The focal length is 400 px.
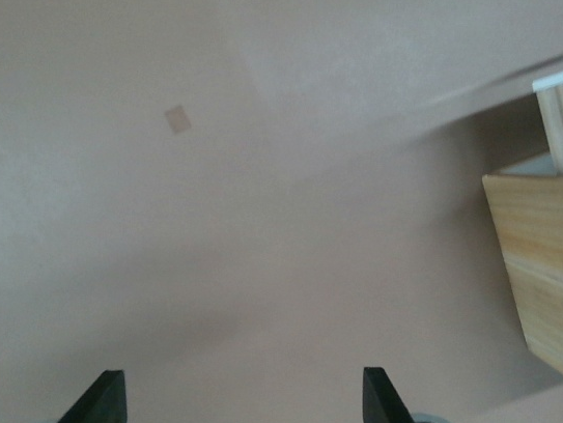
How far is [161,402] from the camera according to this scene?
53.1cm

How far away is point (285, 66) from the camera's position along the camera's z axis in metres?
0.484

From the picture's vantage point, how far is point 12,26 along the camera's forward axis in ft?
1.500

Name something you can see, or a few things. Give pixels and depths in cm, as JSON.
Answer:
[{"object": "box", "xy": [553, 273], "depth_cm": 44.1}]

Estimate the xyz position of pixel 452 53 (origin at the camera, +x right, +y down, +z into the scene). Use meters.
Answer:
(0.207, -0.192, 0.496)

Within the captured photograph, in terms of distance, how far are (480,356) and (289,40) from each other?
49.0 centimetres

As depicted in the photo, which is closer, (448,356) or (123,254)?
(123,254)

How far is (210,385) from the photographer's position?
0.533m

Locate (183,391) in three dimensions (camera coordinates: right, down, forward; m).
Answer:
(-0.134, 0.244, 0.532)

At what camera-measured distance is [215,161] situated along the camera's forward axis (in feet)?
1.619

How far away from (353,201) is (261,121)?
0.152m

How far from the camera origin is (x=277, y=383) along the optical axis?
21.27 inches

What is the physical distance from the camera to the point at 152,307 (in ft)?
1.685

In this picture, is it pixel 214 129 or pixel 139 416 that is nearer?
pixel 214 129

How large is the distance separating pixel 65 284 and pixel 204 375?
217 mm

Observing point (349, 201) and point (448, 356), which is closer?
point (349, 201)

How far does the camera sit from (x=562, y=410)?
0.577 meters

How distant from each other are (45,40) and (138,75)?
0.368 feet
